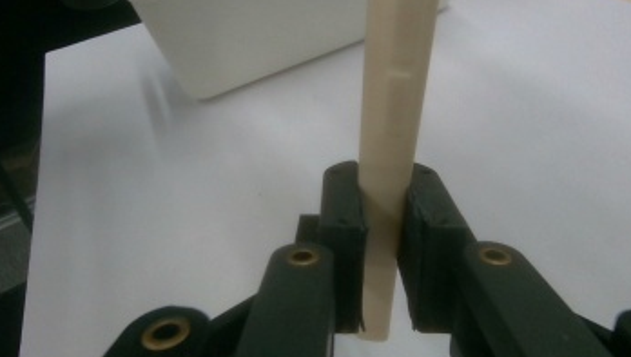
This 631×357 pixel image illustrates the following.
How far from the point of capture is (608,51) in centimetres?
28.2

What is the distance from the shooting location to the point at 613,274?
0.573 feet

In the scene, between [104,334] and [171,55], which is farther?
[171,55]

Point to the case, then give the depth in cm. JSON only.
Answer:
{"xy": [399, 86], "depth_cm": 7.4}

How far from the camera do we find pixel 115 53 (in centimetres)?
43.5

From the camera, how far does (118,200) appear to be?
0.28 m

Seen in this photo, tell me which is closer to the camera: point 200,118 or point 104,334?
point 104,334

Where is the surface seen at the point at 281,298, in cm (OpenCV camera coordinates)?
(-0.5, 1.8, 6.1)

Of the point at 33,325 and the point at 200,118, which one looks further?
the point at 200,118

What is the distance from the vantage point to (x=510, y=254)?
0.07 meters

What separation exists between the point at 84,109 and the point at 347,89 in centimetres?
24.0

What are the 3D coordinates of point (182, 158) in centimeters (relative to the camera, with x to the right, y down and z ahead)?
(-9.6, -1.5, 29.3)

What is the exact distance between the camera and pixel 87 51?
450 mm

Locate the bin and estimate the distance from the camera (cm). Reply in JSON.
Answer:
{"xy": [267, 19], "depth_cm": 30.6}

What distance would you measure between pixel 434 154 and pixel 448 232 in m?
0.18

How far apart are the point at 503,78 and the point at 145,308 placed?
27.9 centimetres

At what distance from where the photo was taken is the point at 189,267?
0.747ft

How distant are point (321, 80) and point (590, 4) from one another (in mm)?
251

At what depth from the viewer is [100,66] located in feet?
1.38
